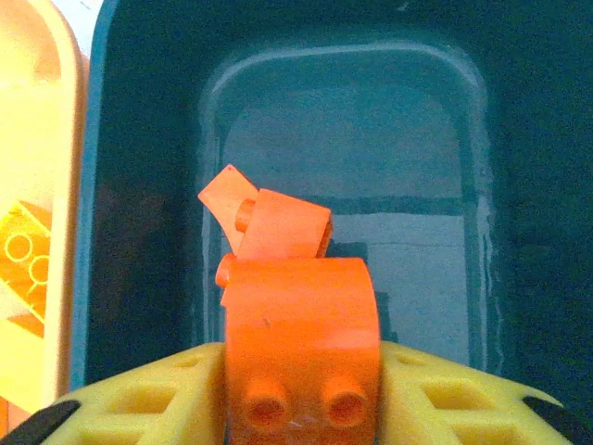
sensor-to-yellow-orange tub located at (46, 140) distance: 19.3 cm
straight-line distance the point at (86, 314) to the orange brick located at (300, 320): 7.5 cm
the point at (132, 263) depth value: 13.5 cm
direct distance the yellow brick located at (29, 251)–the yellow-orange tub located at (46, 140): 6.6 cm
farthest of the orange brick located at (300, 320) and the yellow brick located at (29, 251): the yellow brick
